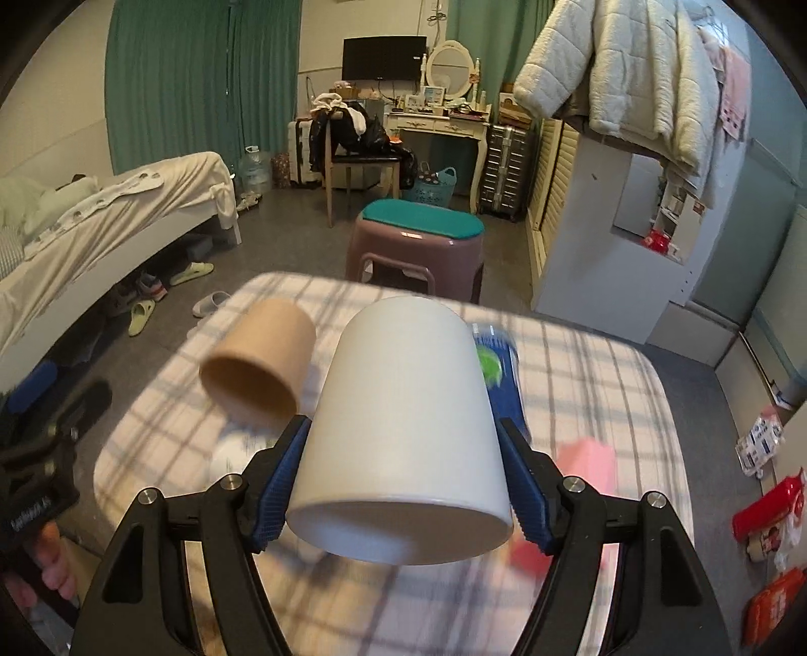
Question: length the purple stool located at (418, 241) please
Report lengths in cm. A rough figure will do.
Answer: 33 centimeters.

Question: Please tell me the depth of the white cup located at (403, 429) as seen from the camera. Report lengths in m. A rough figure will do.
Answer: 0.08 meters.

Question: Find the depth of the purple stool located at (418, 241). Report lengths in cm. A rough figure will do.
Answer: 67 centimeters.

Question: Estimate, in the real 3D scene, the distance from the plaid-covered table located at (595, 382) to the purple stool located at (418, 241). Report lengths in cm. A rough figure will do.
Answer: 49 centimeters.

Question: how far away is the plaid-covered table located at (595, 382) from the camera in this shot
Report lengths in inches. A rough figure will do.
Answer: 12 inches.

